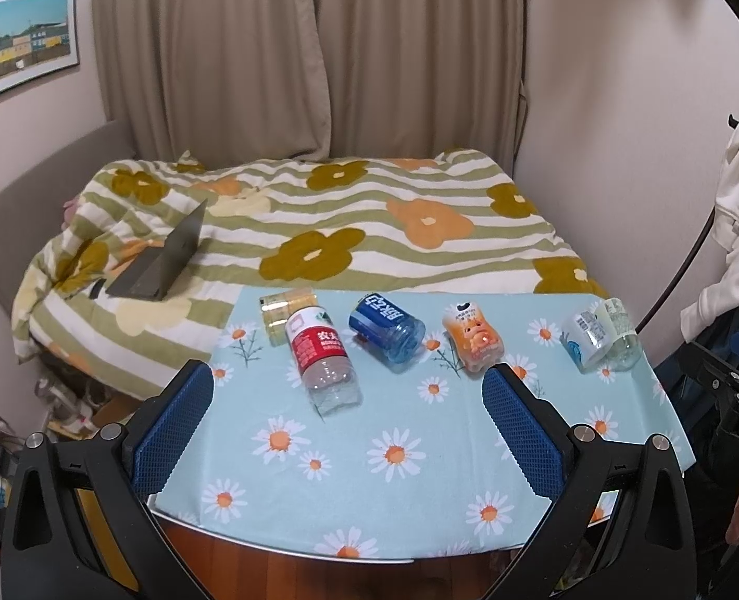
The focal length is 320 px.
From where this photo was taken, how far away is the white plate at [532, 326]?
I can't answer that: there isn't a white plate in the photo.
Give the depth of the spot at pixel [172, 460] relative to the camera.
Along the camera's viewing axis, the spot at pixel [172, 460] is 74 mm out.
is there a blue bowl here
nope
